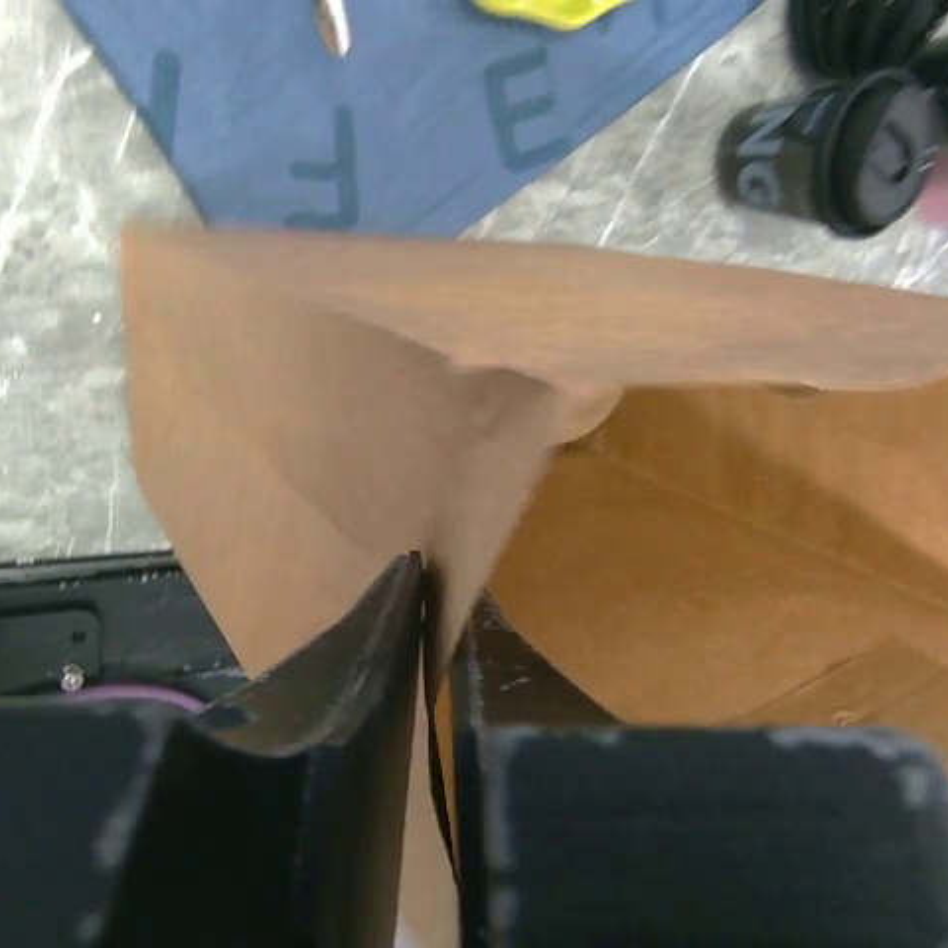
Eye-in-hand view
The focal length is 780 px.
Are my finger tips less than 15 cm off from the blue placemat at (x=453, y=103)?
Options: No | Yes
No
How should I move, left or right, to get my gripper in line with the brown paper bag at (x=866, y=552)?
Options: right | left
right
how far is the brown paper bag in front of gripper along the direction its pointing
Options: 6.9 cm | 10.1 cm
10.1 cm
